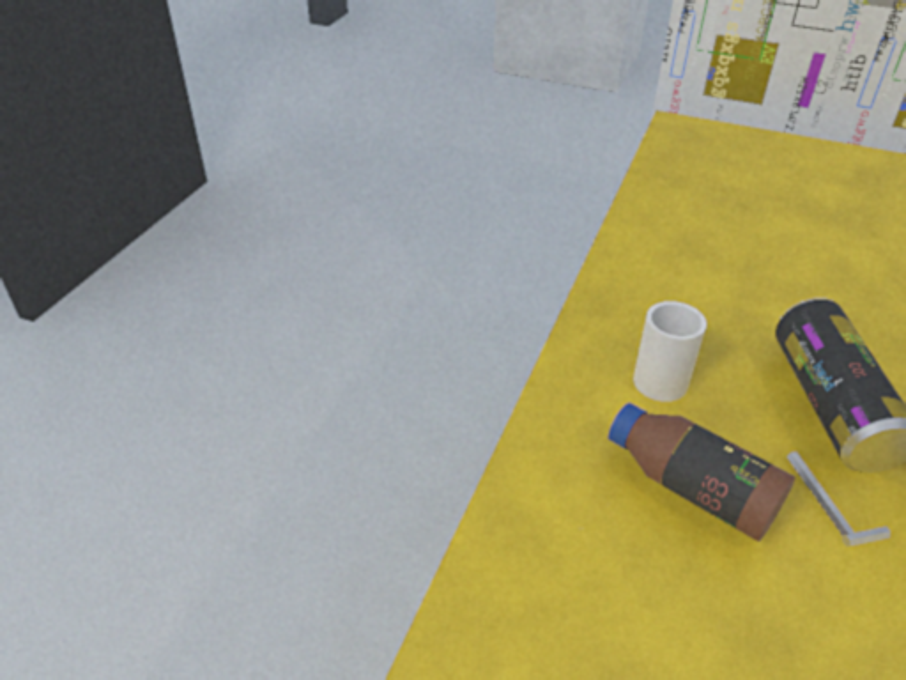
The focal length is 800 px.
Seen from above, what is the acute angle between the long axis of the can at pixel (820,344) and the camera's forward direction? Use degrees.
3
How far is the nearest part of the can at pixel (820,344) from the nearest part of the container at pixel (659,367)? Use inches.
2.9
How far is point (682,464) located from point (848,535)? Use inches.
4.5
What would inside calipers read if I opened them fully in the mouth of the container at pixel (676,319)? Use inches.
1.4
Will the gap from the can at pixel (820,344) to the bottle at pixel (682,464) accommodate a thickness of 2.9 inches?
no
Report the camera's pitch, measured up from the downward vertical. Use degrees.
49
